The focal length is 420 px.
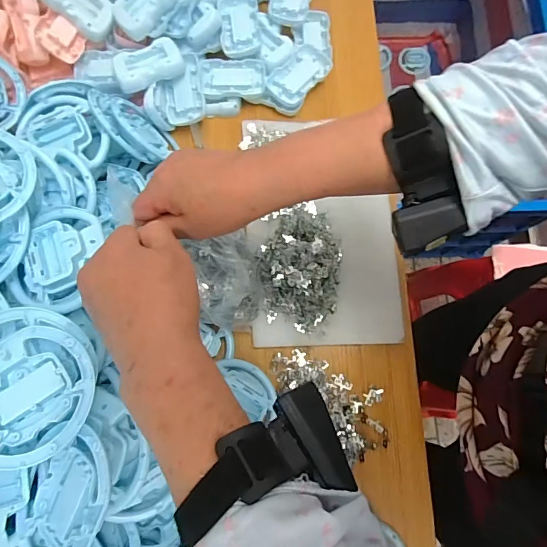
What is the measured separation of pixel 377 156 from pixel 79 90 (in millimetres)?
401

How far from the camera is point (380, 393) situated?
50.2 centimetres

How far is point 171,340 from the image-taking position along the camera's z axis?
0.250 meters

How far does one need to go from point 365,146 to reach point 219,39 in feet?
1.327

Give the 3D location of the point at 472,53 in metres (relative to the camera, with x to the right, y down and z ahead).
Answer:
(0.698, -0.772, 1.501)

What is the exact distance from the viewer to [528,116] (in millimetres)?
249

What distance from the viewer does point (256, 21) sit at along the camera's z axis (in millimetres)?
585

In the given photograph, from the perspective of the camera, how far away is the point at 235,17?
580 mm

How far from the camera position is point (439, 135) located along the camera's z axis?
0.265 meters

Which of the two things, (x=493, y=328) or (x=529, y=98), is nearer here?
(x=529, y=98)

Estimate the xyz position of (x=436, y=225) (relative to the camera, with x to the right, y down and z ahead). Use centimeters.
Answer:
(11.1, -3.2, 28.7)

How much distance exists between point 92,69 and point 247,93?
0.206 metres

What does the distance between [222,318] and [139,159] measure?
0.741 ft

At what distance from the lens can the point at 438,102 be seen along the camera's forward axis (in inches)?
10.39

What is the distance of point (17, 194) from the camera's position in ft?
1.215

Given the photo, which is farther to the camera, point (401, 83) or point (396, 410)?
point (401, 83)

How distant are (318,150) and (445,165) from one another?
0.274 ft

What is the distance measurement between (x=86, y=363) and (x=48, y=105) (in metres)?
0.332

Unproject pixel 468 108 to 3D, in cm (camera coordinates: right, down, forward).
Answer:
(11.8, -10.0, 25.7)

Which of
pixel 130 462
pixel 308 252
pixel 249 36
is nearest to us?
pixel 130 462

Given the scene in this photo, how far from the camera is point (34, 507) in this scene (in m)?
0.319

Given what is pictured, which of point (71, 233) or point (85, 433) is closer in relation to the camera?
point (85, 433)

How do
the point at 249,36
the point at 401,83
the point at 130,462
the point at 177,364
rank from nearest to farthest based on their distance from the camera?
the point at 177,364 → the point at 130,462 → the point at 249,36 → the point at 401,83
